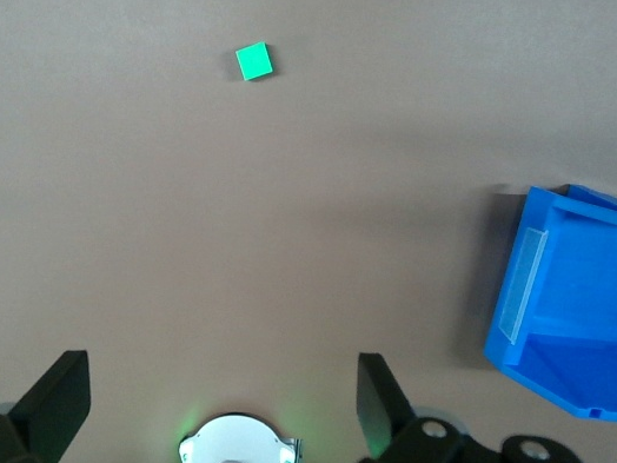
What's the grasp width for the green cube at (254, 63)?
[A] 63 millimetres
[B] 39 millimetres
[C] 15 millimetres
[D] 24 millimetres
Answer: [B] 39 millimetres
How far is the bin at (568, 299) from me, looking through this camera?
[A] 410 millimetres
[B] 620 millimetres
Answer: [B] 620 millimetres
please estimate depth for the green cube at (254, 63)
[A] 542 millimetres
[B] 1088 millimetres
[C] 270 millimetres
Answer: [A] 542 millimetres
